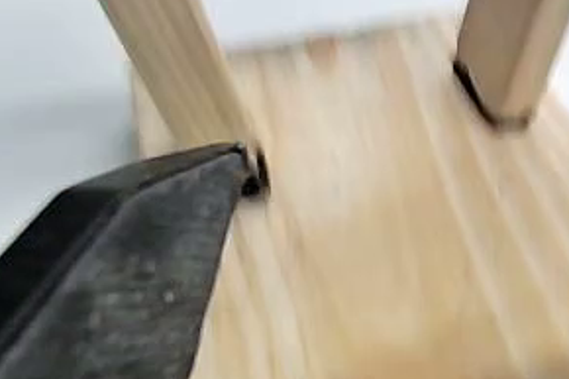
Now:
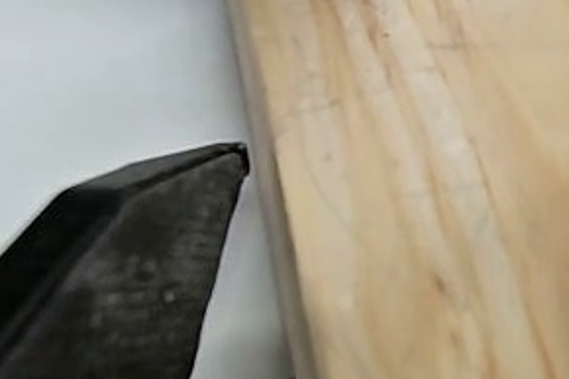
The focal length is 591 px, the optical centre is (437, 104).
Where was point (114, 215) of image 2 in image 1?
on the gripper
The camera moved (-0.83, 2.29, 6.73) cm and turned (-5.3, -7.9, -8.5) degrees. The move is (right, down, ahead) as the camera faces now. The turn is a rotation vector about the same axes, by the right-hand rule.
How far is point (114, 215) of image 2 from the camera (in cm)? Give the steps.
In image 1: it moves with the camera, so can't triangulate
Depth by eye ~ 6.5 cm
